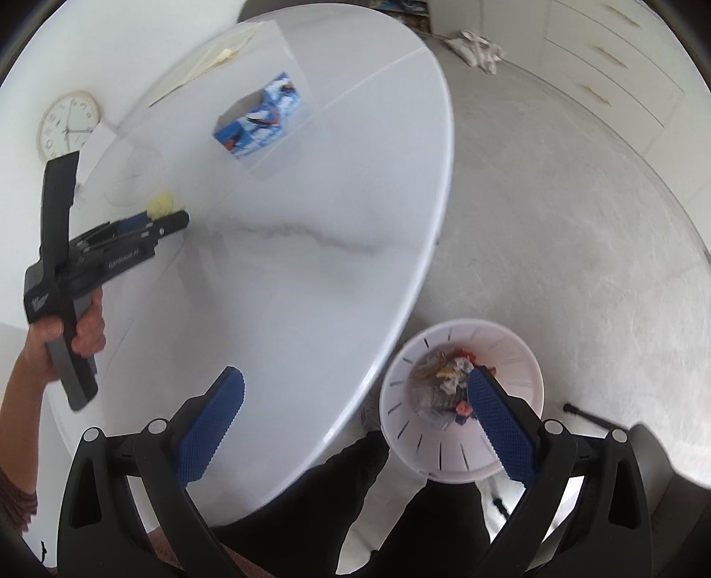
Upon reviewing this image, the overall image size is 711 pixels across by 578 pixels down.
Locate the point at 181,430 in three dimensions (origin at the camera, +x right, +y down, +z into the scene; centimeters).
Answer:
(-5.2, 4.2, 6.3)

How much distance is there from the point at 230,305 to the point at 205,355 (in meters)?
0.051

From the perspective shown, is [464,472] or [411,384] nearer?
[464,472]

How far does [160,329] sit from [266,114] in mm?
242

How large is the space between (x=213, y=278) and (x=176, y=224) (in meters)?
0.064

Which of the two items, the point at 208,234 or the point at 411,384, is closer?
the point at 208,234

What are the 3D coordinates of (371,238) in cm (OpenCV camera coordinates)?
(1.2, -3.9, 19.6)

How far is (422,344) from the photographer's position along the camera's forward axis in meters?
0.436

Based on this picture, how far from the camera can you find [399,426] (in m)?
0.420

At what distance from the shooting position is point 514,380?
401 millimetres

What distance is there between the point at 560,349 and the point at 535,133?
99.5cm

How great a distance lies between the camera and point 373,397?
0.865m

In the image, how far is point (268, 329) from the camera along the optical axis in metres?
0.201

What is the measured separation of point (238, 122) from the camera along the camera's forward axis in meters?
0.212

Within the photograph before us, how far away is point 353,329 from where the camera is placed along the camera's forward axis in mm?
185

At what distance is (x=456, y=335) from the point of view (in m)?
0.453

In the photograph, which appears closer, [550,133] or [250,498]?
[250,498]

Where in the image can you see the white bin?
[462, 400]
